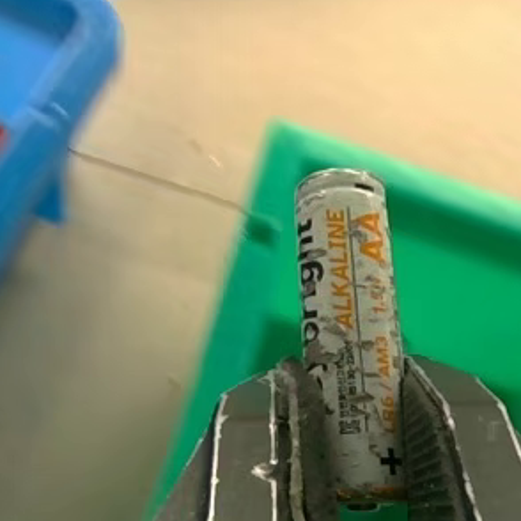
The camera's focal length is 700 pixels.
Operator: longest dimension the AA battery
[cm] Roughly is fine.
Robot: approx. 5 cm
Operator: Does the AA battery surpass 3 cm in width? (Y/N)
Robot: N
